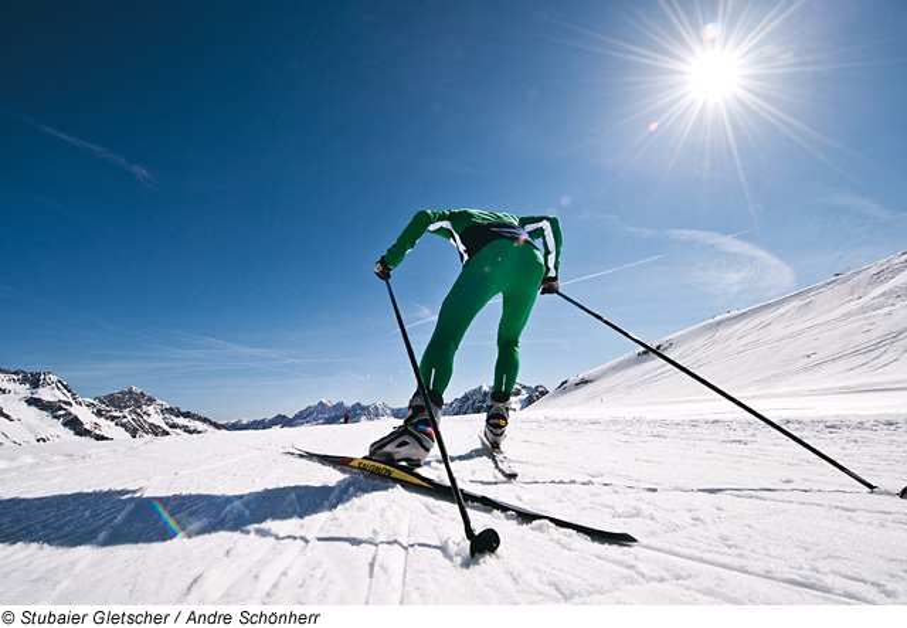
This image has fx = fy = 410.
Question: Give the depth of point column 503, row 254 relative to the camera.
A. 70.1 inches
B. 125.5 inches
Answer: A. 70.1 inches

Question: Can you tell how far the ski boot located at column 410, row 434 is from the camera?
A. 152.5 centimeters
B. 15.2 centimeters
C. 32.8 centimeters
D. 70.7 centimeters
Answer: A. 152.5 centimeters

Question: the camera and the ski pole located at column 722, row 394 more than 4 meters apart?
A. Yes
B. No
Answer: B. No

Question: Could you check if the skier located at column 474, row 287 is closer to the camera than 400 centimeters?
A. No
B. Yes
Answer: B. Yes

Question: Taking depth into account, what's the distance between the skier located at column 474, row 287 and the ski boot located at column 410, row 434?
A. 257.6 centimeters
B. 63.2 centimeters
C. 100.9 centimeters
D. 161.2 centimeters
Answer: B. 63.2 centimeters

